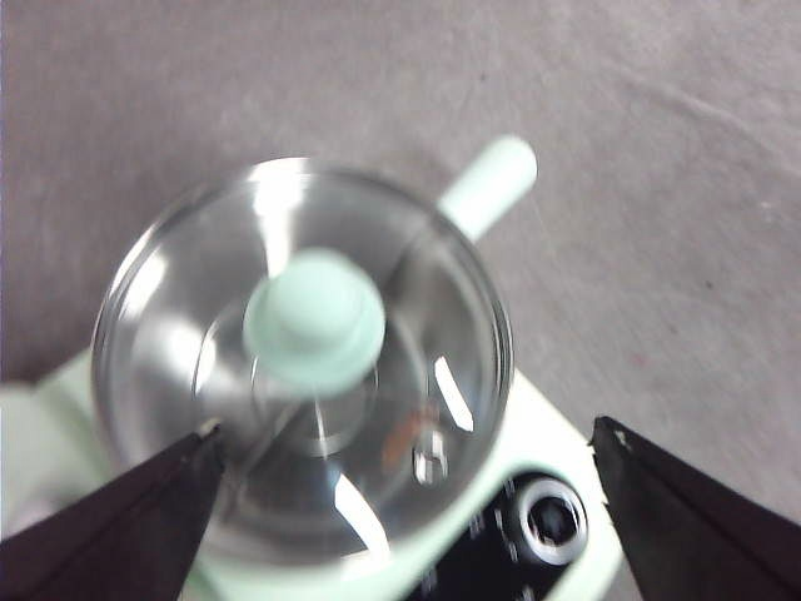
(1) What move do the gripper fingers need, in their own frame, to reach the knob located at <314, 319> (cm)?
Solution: 3.1 cm to the left, 0.2 cm up and 6.2 cm forward in the hand's frame.
